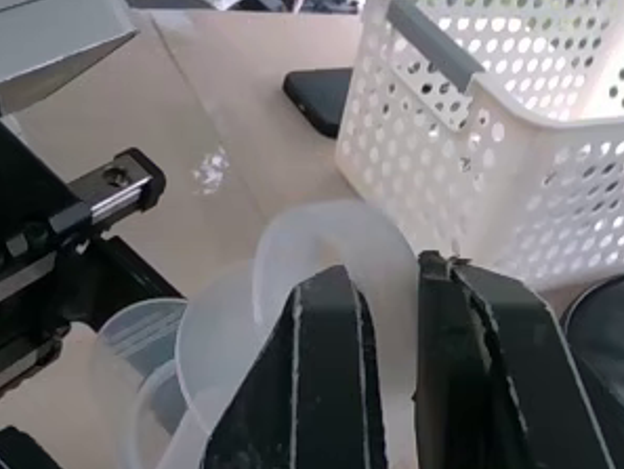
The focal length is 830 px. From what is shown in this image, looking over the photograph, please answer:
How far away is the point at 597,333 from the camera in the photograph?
39.0 cm

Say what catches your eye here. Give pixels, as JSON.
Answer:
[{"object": "white basket", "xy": [568, 112]}]

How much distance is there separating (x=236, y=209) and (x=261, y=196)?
20 millimetres

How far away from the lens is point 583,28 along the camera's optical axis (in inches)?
21.53

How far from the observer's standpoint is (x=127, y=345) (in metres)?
0.154

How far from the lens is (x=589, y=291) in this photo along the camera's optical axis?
16.77 inches

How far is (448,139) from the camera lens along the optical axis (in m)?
0.413

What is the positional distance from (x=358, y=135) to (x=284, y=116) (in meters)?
0.075

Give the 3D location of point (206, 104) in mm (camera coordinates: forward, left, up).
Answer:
(543, 69, 85)

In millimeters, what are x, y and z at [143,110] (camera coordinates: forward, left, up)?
(525, 106, 78)

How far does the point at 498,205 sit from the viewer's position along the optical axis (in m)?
0.385

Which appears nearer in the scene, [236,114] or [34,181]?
[34,181]

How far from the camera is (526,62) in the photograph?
21.25 inches

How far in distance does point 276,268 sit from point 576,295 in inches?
13.67

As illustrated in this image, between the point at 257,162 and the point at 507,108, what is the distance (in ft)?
0.581

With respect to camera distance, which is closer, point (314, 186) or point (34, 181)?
point (34, 181)

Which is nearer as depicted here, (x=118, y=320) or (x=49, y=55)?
(x=49, y=55)

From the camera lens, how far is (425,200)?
0.438 meters
